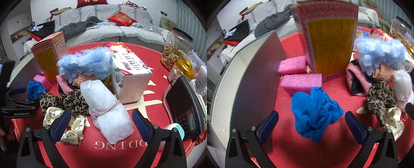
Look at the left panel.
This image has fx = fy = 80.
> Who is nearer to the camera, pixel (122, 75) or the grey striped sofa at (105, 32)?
Closer: pixel (122, 75)
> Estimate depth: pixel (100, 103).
119 millimetres.
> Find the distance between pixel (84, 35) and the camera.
I'd estimate 886 millimetres.
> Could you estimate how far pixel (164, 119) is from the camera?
Estimated at 144 millimetres.
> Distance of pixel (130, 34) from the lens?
843 millimetres or so.
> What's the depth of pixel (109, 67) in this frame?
Roughly 143 millimetres.
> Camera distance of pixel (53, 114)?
112 millimetres.
